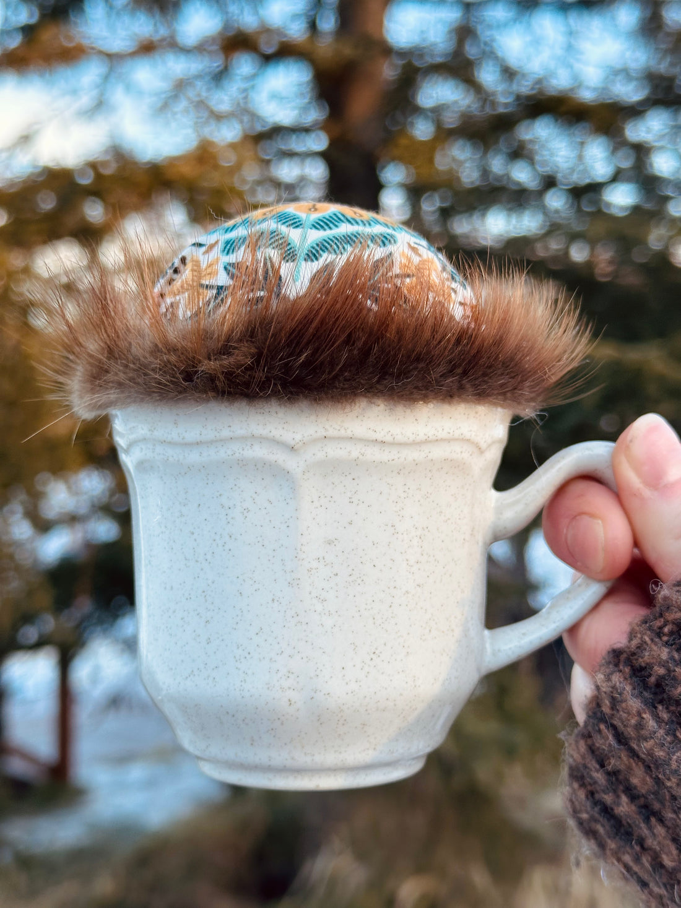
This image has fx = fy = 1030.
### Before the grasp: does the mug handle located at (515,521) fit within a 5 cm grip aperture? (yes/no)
Yes

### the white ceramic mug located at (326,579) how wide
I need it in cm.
8.0 cm

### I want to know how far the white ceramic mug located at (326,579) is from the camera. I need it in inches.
8.1 in

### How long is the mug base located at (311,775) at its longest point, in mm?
47 mm

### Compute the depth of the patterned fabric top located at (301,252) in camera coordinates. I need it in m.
0.204 m

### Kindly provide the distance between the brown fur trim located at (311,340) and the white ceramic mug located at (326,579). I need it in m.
0.048 m

